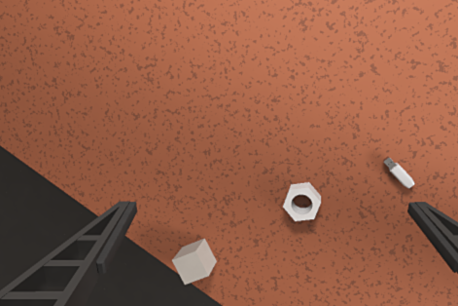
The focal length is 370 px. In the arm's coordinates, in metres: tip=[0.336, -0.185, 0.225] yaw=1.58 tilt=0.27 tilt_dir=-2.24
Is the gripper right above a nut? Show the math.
Nut: at (299, 210)
Spot straight below the gripper: (309, 108)
Gap right in the image ≈ -0.005 m
Gap up in the image ≈ -0.122 m
Image right, in the arm's axes = (cos(yaw), sin(yaw)) = (cos(1.58), sin(1.58)) = (-0.009, 1.000)
Image up, in the arm's axes = (-sin(yaw), cos(yaw)) = (-1.000, -0.009)
Move = gap right × image right + gap up × image up = -0.005 × (-0.009, 1.000) + (-0.122) × (-1.000, -0.009) = (0.122, -0.004) m
New position = tip + move = (0.336, -0.185) + (0.122, -0.004) = (0.458, -0.189) m
Length of the move = √(0.122² + (-0.004)²) = 0.122 m
Lined up (within 0.02 m)? 0.122 ≥ 0.02, so no
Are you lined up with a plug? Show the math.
Plug: at (399, 172)
Spot straight below the gripper: (309, 108)
Gap right in the image ≈ 0.102 m
Gap up in the image ≈ -0.067 m
Image right, in the arm's axes = (cos(yaw), sin(yaw)) = (cos(1.58), sin(1.58)) = (-0.009, 1.000)
Image up, in the arm's axes = (-sin(yaw), cos(yaw)) = (-1.000, -0.009)
Move = gap right × image right + gap up × image up = 0.102 × (-0.009, 1.000) + (-0.067) × (-1.000, -0.009) = (0.066, 0.103) m
New position = tip + move = (0.336, -0.185) + (0.066, 0.103) = (0.402, -0.082) m
Length of the move = √(0.066² + 0.103²) = 0.122 m
Lined up (within 0.02 m)? 0.122 ≥ 0.02, so no
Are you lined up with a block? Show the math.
Block: at (194, 261)
Spot straight below the gripper: (309, 108)
Gap right in the image ≈ -0.130 m
Gap up in the image ≈ -0.189 m
Image right, in the arm's axes = (cos(yaw), sin(yaw)) = (cos(1.58), sin(1.58)) = (-0.009, 1.000)
Image up, in the arm's axes = (-sin(yaw), cos(yaw)) = (-1.000, -0.009)
Move = gap right × image right + gap up × image up = -0.130 × (-0.009, 1.000) + (-0.189) × (-1.000, -0.009) = (0.190, -0.128) m
New position = tip + move = (0.336, -0.185) + (0.190, -0.128) = (0.526, -0.313) m
Length of the move = √(0.190² + (-0.128)²) = 0.229 m
Lined up (within 0.02 m)? 0.229 ≥ 0.02, so no
